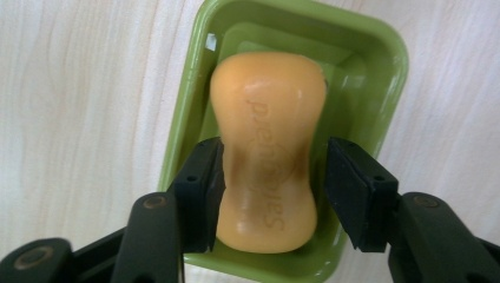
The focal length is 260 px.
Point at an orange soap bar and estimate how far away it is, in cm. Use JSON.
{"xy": [268, 86], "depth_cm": 8.5}
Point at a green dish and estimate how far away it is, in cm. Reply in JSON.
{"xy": [353, 44], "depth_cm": 11.7}
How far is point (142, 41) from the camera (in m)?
0.141
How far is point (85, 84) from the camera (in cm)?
14.5
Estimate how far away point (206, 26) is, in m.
0.107
